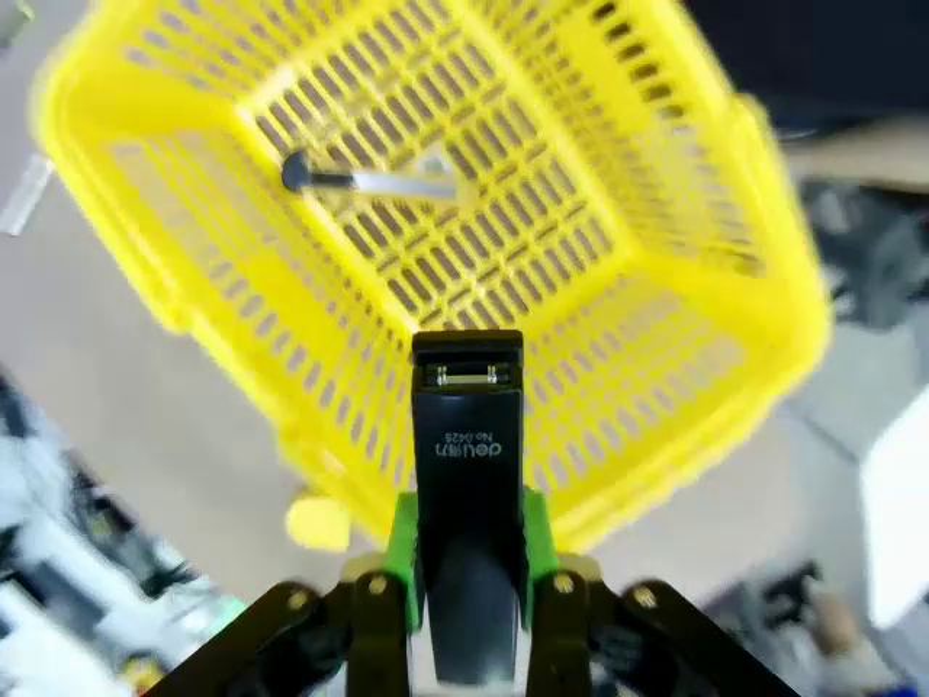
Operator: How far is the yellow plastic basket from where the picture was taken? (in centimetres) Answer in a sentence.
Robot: From the lens, the yellow plastic basket is about 35.9 cm away.
